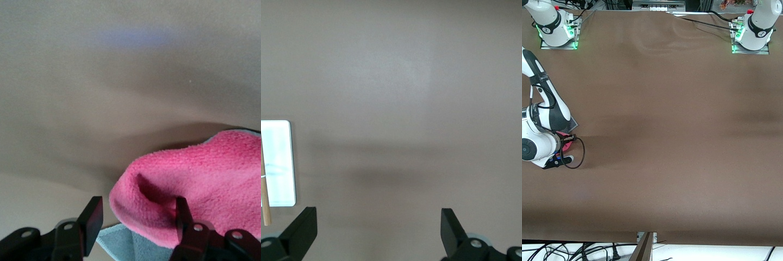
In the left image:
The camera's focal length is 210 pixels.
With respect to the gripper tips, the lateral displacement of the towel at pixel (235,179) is 6.4 cm right.
